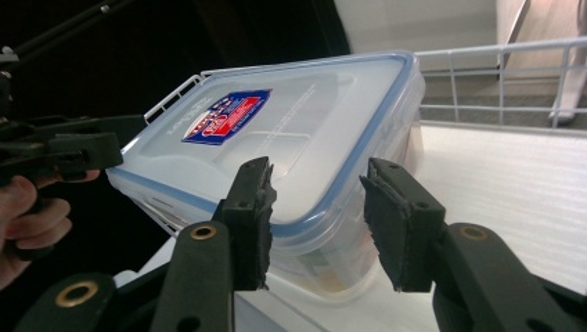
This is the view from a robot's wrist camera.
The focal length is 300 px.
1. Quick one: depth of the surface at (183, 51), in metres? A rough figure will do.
1.20
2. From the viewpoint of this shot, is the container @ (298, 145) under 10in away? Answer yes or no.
Yes
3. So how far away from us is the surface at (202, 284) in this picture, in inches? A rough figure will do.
2
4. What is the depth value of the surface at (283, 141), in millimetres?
212
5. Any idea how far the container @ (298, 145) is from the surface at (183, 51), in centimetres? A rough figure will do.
118
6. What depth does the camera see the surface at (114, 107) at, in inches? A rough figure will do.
41
